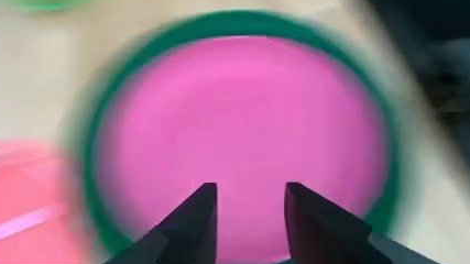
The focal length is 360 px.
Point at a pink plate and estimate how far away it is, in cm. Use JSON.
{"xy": [247, 114], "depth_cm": 31.3}
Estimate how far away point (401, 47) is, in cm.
34.1
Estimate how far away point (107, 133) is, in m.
0.304
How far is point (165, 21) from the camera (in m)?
0.374
